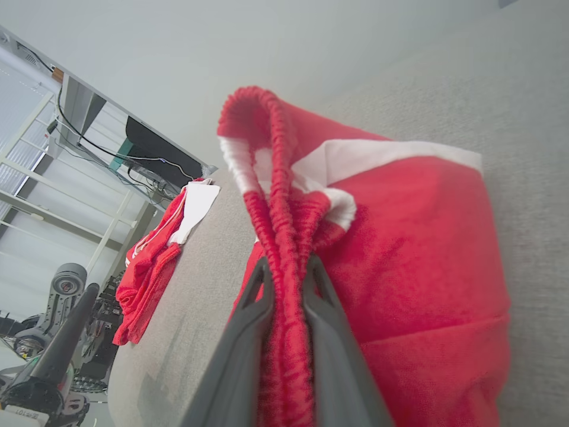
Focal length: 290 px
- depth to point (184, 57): 74 centimetres
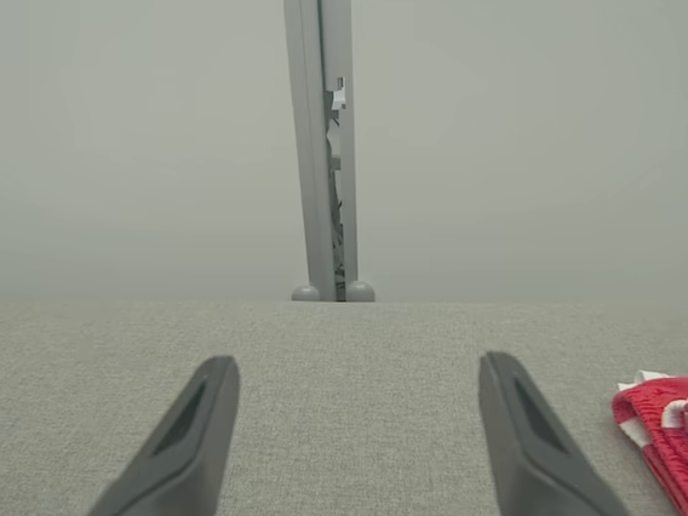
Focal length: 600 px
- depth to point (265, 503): 28 centimetres
